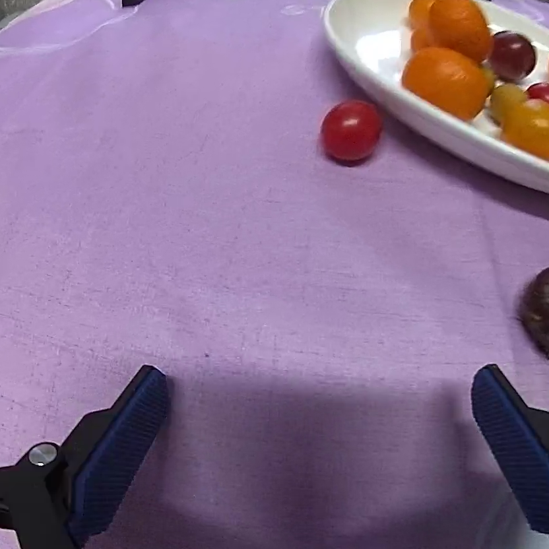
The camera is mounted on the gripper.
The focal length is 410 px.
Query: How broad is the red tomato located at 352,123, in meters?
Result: Roughly 0.028 meters
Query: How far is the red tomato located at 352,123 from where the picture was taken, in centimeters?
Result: Roughly 17.6 centimeters
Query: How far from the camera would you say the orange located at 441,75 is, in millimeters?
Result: Roughly 176 millimeters
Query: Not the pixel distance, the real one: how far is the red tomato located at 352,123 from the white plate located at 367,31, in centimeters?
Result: Roughly 13.3 centimeters
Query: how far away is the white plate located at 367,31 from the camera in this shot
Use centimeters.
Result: Roughly 25.7 centimeters
